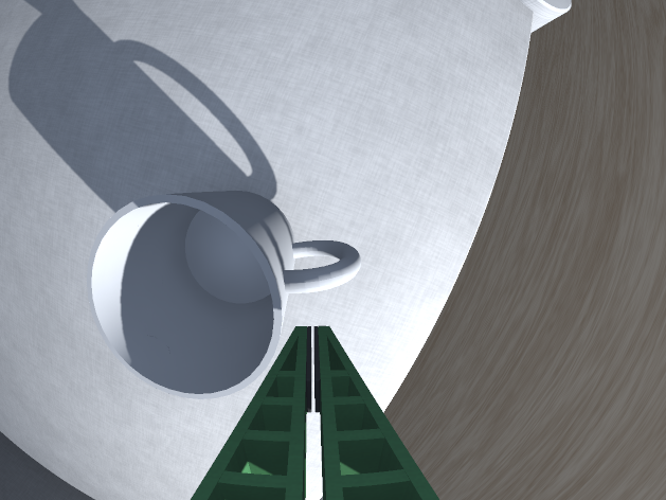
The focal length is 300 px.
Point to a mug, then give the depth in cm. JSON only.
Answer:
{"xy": [202, 287], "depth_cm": 21.3}

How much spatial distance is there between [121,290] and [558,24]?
1152 millimetres

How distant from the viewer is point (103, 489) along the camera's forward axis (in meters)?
0.271

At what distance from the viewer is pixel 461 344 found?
70.0 centimetres

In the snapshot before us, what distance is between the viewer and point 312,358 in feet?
0.775

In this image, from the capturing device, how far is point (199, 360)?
0.448 feet

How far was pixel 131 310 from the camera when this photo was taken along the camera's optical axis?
0.416 feet

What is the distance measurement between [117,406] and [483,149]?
1.434 ft

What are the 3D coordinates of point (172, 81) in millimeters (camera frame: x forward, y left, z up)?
(183, 122, 132)

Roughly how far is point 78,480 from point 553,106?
4.303 feet

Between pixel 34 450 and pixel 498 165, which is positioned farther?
pixel 34 450

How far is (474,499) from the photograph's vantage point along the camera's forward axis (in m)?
0.398

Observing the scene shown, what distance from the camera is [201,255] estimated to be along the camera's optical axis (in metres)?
0.208

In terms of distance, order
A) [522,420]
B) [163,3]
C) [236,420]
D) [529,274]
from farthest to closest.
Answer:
[529,274]
[522,420]
[236,420]
[163,3]

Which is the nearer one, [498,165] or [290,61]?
[290,61]

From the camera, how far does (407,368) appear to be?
9.66 inches

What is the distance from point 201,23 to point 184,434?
0.388 metres

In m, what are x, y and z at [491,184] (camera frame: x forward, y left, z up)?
(0.218, -0.130, 0.054)
